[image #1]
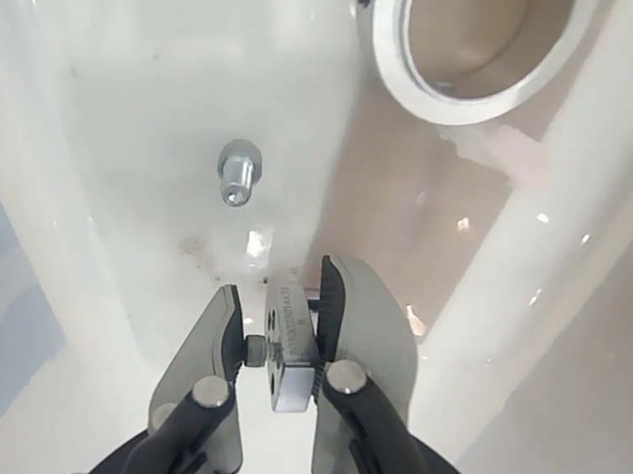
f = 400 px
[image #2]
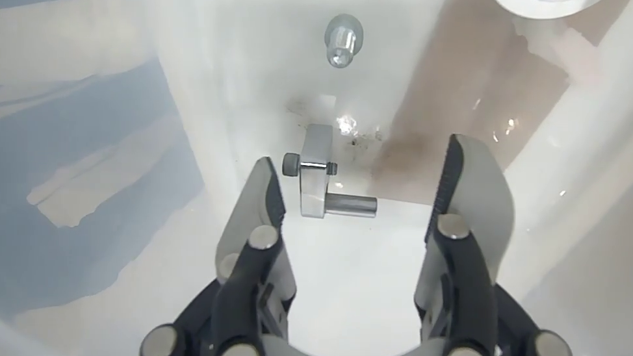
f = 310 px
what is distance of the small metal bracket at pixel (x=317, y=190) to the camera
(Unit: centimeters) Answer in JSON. {"answer_cm": 12}
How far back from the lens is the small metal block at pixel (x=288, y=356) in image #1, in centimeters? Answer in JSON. {"answer_cm": 11}
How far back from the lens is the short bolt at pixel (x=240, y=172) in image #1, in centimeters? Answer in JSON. {"answer_cm": 11}
